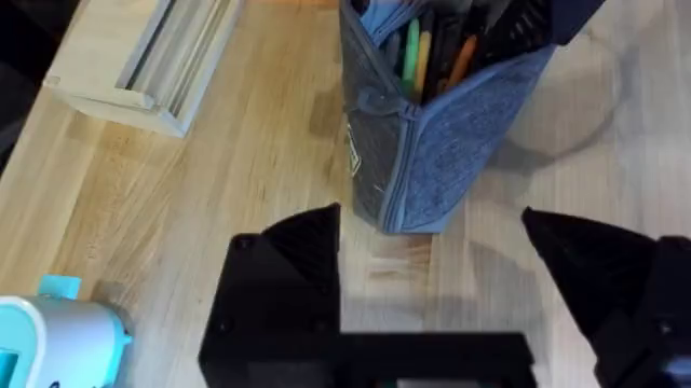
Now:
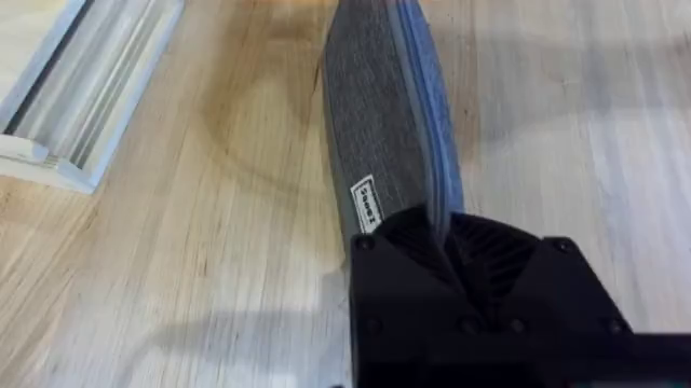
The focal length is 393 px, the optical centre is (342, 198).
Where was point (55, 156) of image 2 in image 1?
[158, 106]
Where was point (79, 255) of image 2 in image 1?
[175, 182]
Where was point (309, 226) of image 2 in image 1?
[344, 164]
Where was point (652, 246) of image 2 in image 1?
[662, 188]
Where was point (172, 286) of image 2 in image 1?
[239, 206]
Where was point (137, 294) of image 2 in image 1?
[215, 211]
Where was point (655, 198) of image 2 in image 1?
[673, 145]
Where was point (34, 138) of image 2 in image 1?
[145, 91]
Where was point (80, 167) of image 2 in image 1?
[175, 116]
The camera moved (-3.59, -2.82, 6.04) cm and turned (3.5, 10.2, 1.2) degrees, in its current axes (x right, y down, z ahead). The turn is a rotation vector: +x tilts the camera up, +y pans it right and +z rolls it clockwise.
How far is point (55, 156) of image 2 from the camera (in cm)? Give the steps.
Same point in image 1: (158, 106)
Lens distortion: small
With the camera's turn undone = (158, 106) rotated by (-3.5, -10.2, -1.2) degrees = (65, 127)
Parallax in y = 127 - 156 = -29 px
Pixels from centre = 127 - 198 = -71 px
Depth = (focal length * move down - pixels from centre * move ahead) / parallax = (393 * (-2.82) - (-71) * 6.04) / (-29) = (-1108.26 - (-428.84)) / (-29) = -679.42 / (-29) = 23.4 cm
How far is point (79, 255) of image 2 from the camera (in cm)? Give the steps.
Same point in image 1: (175, 182)
Lens distortion: small
With the camera's turn undone = (175, 182) rotated by (-3.5, -10.2, -1.2) degrees = (85, 210)
Parallax in y = 210 - 255 = -45 px
Pixels from centre = 210 - 198 = 12 px
Depth = (focal length * move down - pixels from centre * move ahead) / parallax = (393 * (-2.82) - 12 * 6.04) / (-45) = (-1108.26 - 72.48) / (-45) = -1180.74 / (-45) = 26.2 cm
